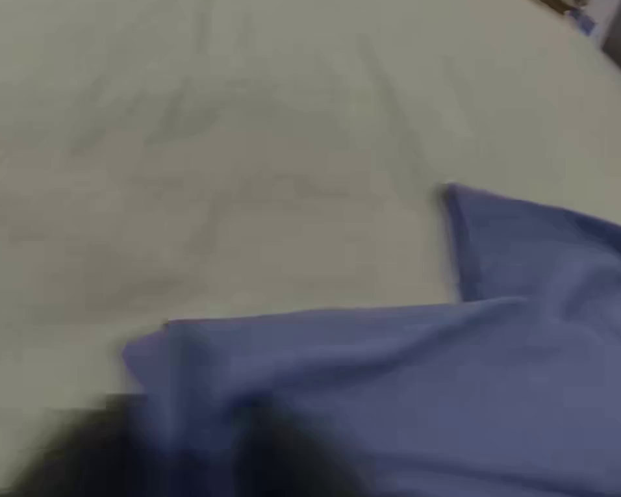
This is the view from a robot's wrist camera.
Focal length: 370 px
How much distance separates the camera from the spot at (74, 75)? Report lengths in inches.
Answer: Maybe 7.3 inches.
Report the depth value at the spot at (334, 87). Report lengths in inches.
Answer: Maybe 9.4 inches.
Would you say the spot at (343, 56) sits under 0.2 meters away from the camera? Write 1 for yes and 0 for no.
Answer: 0
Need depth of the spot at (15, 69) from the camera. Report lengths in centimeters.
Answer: The spot at (15, 69) sits about 17.7 centimeters away.
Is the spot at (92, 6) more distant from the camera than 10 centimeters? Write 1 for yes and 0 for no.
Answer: 1
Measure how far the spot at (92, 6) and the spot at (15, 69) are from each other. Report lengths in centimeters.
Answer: Close to 11.0 centimeters.
